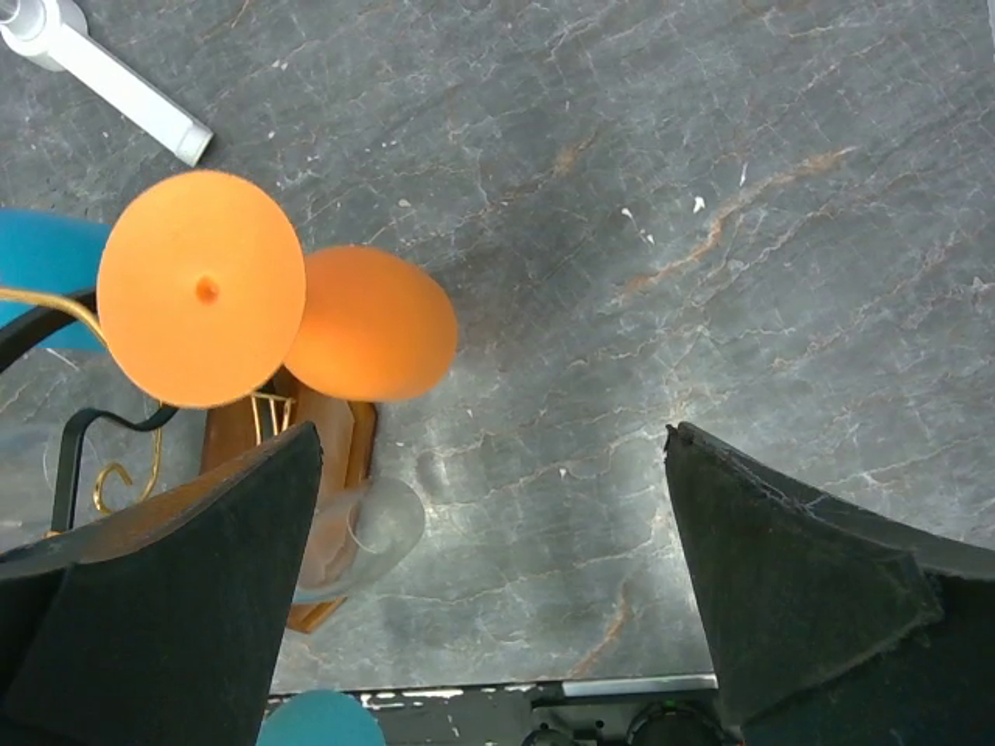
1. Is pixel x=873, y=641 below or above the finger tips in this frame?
below
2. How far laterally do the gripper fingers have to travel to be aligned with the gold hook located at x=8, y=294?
left 169 mm
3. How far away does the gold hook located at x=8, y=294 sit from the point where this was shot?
211 mm
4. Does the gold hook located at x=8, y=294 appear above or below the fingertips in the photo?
above
